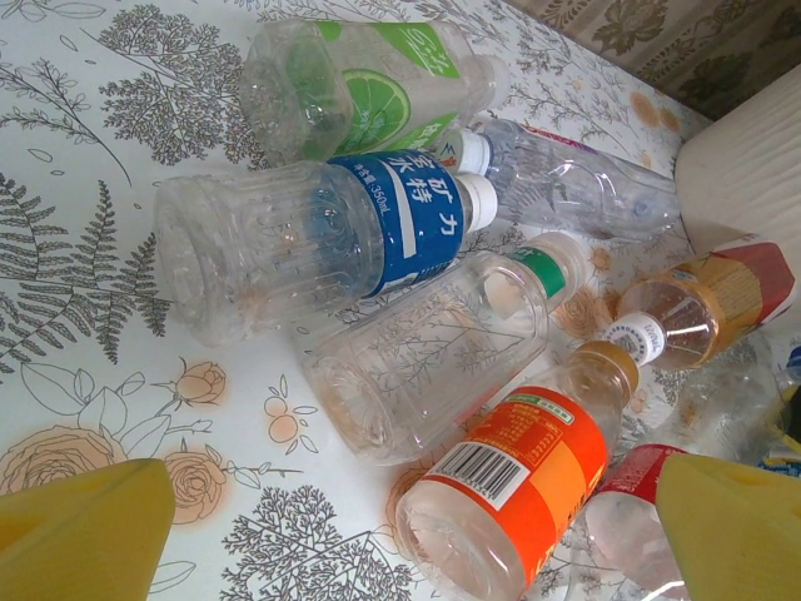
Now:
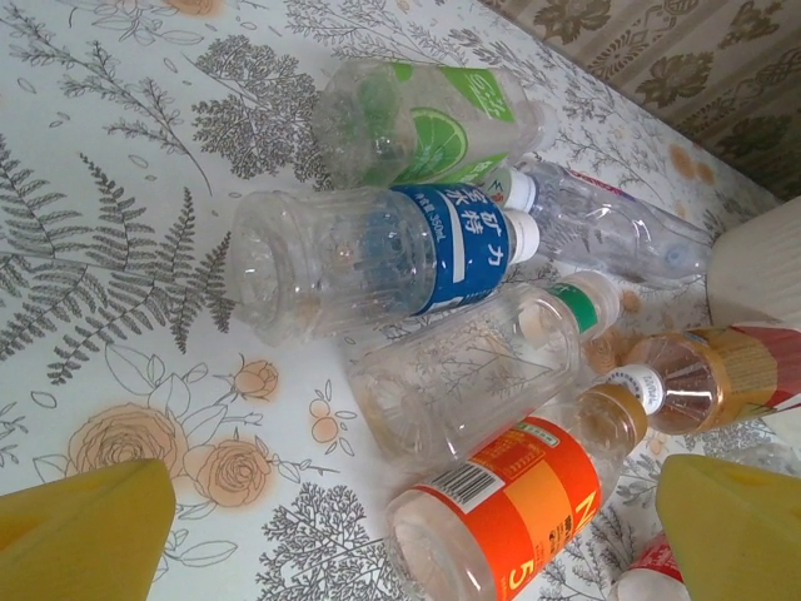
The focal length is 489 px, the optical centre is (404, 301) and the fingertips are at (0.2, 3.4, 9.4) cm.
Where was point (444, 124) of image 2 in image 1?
[382, 86]
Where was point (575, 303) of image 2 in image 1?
[540, 267]
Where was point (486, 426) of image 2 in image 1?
[457, 404]
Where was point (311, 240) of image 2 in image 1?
[236, 228]
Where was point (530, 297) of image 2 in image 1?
[491, 265]
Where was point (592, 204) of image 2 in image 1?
[554, 161]
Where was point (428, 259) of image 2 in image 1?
[374, 236]
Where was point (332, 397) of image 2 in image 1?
[288, 393]
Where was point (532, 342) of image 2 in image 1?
[500, 312]
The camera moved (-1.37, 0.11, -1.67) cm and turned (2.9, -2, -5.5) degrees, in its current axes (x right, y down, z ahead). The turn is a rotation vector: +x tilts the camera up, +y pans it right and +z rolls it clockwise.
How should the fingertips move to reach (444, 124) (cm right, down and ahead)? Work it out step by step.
Match in image 1: (382, 86)
Lens distortion: small
Without the rotation = (382, 86) rotated by (-2.9, 2, 5.5) degrees = (418, 115)
Disparity in x = 418 − 444 = -26 px
Pixels from centre = 418 − 404 = 14 px
Depth = (focal length × move right − pixels from centre × move ahead) ÷ disparity = (489 × (-1.37) − 14 × (-1.67)) ÷ (-26) = (-669.93 − (-23.38)) ÷ (-26) = -646.55 ÷ (-26) = 24.9 cm
Right of the camera = (x − centre x) × depth ÷ focal length = (444 − 404) × 24.9 ÷ 489 = 2.0 cm
Down from the camera = (y − centre y) × depth ÷ focal length = (124 − 301) × 24.9 ÷ 489 = -9.0 cm
From the fingertips = (right, down, depth) − fingertips = (2.0, -9.0, 24.9) − (0.2, 3.4, 9.4) = (1.8, -12.4, 15.5) cm
Between the fingers? no
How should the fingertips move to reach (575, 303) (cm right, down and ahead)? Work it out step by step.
Match in image 1: (540, 267)
Lens distortion: small
Without the rotation = (540, 267) rotated by (-2.9, 2, 5.5) degrees = (560, 306)
Disparity in x = 560 − 575 = -15 px
Pixels from centre = 560 − 404 = 156 px
Depth = (focal length × move right − pixels from centre × move ahead) ÷ disparity = (489 × (-1.37) − 156 × (-1.67)) ÷ (-15) = (-669.93 − (-260.52)) ÷ (-15) = -409.41 ÷ (-15) = 27.3 cm
Right of the camera = (x − centre x) × depth ÷ focal length = (575 − 404) × 27.3 ÷ 489 = 9.5 cm
Down from the camera = (y − centre y) × depth ÷ focal length = (303 − 301) × 27.3 ÷ 489 = 0.1 cm
From the fingertips = (right, down, depth) − fingertips = (9.5, 0.1, 27.3) − (0.2, 3.4, 9.4) = (9.3, -3.3, 17.9) cm
Between the fingers? no
